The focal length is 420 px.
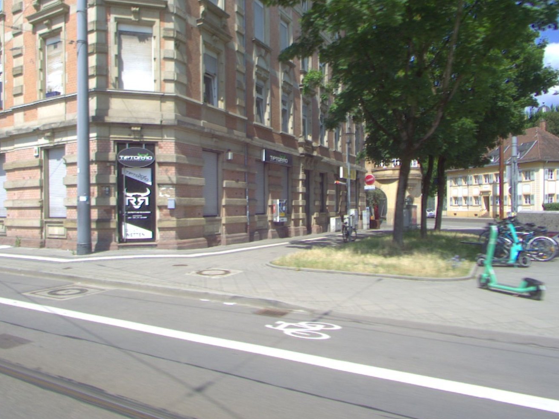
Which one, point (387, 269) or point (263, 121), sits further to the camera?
point (263, 121)

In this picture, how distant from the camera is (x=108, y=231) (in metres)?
12.8

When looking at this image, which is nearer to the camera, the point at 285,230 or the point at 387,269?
the point at 387,269

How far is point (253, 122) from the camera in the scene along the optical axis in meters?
18.3

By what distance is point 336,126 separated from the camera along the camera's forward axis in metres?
13.3

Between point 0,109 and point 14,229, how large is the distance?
444 centimetres

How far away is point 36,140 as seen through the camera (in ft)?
46.3

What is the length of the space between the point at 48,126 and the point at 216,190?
618cm

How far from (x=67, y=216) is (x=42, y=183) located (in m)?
1.62

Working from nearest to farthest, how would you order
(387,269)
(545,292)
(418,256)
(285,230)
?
(545,292) → (387,269) → (418,256) → (285,230)

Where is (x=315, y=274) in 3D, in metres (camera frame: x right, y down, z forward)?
(0.80, 1.41, 9.57)

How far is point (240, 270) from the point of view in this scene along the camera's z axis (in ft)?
32.3

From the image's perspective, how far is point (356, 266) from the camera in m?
10.0

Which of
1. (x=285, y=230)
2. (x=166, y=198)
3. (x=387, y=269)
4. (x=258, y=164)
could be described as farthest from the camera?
(x=285, y=230)

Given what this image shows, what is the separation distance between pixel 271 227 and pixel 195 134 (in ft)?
22.7

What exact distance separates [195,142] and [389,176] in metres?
31.3

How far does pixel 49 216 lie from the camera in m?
14.1

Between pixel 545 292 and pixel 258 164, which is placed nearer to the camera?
pixel 545 292

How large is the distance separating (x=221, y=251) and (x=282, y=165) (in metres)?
8.20

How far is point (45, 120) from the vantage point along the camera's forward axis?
1374 cm

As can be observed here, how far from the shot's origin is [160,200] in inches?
523

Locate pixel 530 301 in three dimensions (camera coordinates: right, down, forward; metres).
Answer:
(4.03, 1.43, 7.13)

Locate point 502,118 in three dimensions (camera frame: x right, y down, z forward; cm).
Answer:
(1071, -423, 2120)
